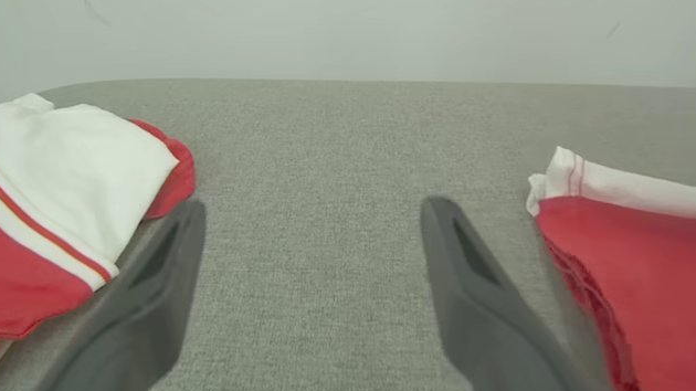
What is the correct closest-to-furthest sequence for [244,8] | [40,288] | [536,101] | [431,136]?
[40,288]
[431,136]
[536,101]
[244,8]

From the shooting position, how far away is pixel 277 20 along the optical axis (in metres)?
0.609

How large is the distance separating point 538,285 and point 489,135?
142mm

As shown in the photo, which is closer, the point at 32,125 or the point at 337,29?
the point at 32,125

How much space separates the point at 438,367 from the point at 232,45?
0.513m

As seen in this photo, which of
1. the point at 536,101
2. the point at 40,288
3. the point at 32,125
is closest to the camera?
the point at 40,288

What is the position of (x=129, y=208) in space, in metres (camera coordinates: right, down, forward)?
(-0.114, 0.007, 0.266)

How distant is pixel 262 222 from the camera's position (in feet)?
0.922

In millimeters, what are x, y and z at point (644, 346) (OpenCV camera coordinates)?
(106, 55, 195)

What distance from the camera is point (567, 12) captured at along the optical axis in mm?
599

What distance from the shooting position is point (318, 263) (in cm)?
25.7

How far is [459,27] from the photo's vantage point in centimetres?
61.0

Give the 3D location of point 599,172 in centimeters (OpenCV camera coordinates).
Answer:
(12.1, -1.1, 26.3)

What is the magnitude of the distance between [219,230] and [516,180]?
0.564 feet

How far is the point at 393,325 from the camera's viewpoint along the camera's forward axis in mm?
228

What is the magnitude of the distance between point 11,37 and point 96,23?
4.66 inches

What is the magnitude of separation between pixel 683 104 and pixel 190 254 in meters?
0.439

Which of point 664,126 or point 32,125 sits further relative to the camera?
point 664,126

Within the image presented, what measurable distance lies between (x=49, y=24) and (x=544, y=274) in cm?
63.5

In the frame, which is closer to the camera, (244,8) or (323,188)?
(323,188)

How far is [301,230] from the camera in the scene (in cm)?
27.6

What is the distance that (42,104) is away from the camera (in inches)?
12.51

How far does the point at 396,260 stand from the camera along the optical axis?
0.846 ft
